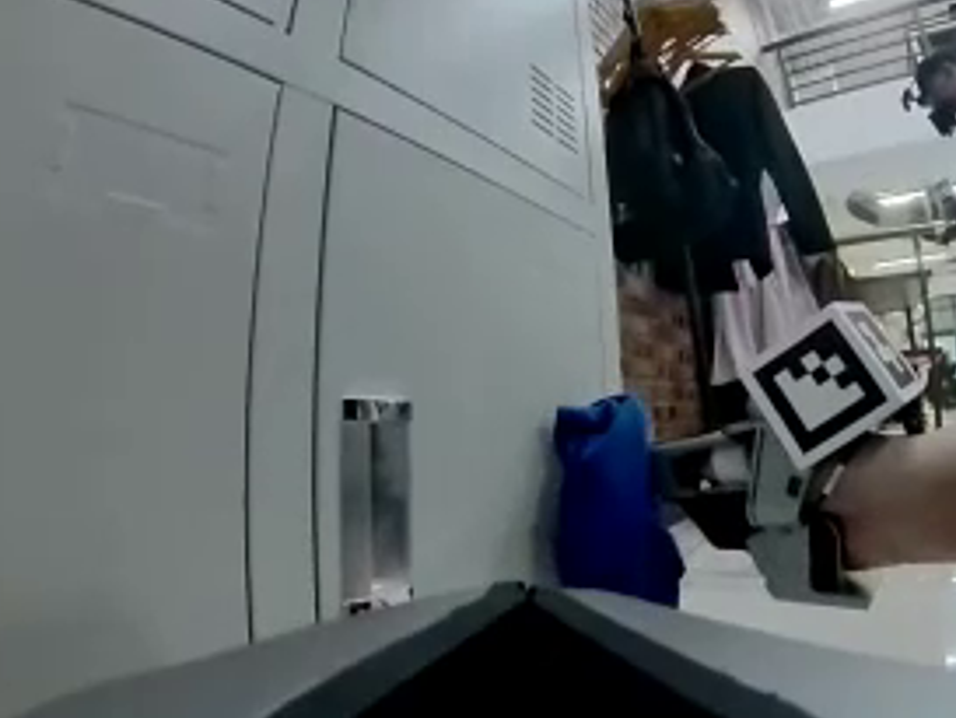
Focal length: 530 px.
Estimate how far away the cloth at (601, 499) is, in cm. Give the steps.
Physical span ≈ 6.9 cm
Edge pixels: (555, 499), (663, 499)
Span in the image = 663 − 555 = 108 px
Distance from the camera = focal length × physical span ÷ span in the image = 530 × 6.9 ÷ 108 = 33.9 cm
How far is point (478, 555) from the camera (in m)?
0.285
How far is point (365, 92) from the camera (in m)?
0.265
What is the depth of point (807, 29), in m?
4.330
